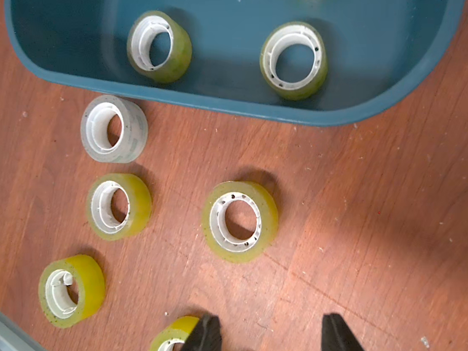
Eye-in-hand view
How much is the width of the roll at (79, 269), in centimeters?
5.2 centimeters.
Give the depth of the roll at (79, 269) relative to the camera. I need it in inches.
8.5 inches.
